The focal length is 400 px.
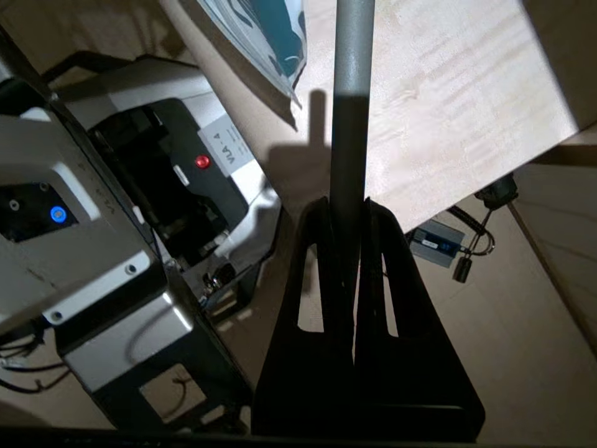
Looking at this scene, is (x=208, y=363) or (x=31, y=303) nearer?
(x=31, y=303)

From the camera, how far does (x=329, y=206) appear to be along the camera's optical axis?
11.8 centimetres

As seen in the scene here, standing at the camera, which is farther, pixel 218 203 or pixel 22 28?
pixel 22 28

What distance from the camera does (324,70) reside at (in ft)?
0.880

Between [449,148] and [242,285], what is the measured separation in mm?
635

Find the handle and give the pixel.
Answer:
[351,124]

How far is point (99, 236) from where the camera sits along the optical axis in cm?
36.7

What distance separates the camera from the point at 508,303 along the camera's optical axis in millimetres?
1099

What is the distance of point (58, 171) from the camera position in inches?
15.02

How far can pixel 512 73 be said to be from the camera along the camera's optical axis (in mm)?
269

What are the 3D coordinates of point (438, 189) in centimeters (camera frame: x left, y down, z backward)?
(-10.0, -2.5, -28.3)

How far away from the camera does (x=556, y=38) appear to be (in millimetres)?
265

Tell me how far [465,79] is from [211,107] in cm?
57.5

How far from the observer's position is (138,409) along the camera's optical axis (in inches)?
18.15

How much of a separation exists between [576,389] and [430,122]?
1284 millimetres

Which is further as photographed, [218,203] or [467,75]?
[218,203]

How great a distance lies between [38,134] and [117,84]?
0.438m

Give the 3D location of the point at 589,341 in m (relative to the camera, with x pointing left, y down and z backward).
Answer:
(-0.841, 0.338, -1.120)
